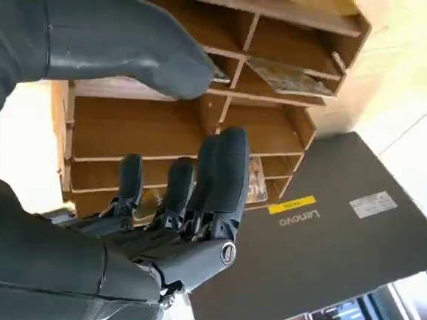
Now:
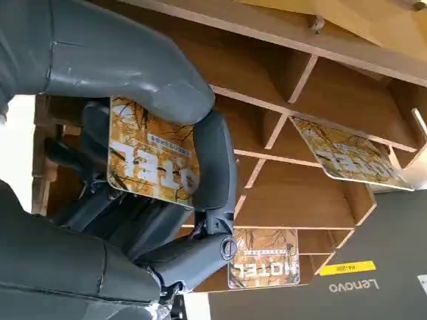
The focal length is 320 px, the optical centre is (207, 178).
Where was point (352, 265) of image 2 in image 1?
[297, 201]
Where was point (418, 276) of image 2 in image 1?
[350, 202]
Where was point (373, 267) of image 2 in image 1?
[314, 200]
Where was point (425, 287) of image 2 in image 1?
[356, 209]
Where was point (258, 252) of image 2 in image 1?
hidden
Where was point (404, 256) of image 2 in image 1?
[338, 188]
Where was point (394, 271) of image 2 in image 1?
[331, 201]
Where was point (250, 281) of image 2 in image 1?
hidden
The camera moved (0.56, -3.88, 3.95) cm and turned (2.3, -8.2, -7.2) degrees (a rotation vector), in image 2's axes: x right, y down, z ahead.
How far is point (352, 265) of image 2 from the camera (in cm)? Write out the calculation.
Match in image 1: (297, 201)
Lens distortion: small
Corrected for the turn = (297, 201) rotated by (-2.3, 8.2, 7.2) degrees = (345, 230)
Parallax in y = 230 - 265 = -35 px
Pixels from centre = 230 - 178 = 52 px
Depth = (focal length * move down - pixels from centre * move ahead) / parallax = (320 * (-3.88) - 52 * 3.95) / (-35) = (-1241.6 - 205.4) / (-35) = -1447 / (-35) = 41.3 cm
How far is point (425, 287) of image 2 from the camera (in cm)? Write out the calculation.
Match in image 1: (356, 209)
Lens distortion: small
Corrected for the turn = (356, 209) rotated by (-2.3, 8.2, 7.2) degrees = (411, 248)
Parallax in y = 248 - 287 = -39 px
Pixels from centre = 248 - 178 = 70 px
Depth = (focal length * move down - pixels from centre * move ahead) / parallax = (320 * (-3.88) - 70 * 3.95) / (-39) = (-1241.6 - 276.5) / (-39) = -1518.1 / (-39) = 38.9 cm
